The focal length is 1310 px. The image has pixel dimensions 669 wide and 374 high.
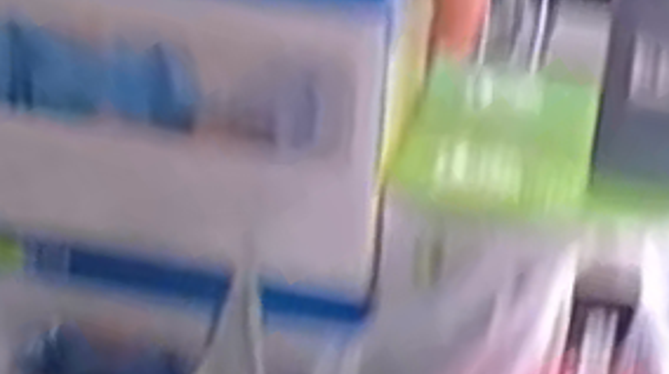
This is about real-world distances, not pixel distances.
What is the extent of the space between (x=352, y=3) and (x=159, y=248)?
5.79 inches

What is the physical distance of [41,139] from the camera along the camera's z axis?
53.4 centimetres

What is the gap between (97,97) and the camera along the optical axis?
0.514m

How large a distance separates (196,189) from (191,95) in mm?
46

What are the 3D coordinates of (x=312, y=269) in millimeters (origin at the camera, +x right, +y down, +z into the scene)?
(-9, 34, 541)

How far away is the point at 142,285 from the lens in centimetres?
56.6

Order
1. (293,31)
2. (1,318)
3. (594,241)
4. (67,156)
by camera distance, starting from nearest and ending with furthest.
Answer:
(594,241), (293,31), (67,156), (1,318)

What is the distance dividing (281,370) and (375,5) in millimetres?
170

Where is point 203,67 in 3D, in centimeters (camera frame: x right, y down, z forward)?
(-5.0, -4.6, 49.6)

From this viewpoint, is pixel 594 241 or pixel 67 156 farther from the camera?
pixel 67 156

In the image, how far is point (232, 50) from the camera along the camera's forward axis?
49.0 centimetres

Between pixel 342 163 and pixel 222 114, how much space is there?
0.050m

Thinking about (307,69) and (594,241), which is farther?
(307,69)

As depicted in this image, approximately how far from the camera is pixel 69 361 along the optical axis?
60.7cm

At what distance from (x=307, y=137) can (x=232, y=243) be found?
0.072 meters

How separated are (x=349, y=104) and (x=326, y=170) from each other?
3.1 cm

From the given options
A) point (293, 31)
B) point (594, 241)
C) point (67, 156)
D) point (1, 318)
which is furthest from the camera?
point (1, 318)

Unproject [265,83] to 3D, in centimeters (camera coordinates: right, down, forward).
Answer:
(-2.6, -3.9, 49.1)

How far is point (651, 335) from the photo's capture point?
0.389 m

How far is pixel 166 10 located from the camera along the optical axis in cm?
48.8

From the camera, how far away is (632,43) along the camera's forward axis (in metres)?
0.495

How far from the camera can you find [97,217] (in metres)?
0.556
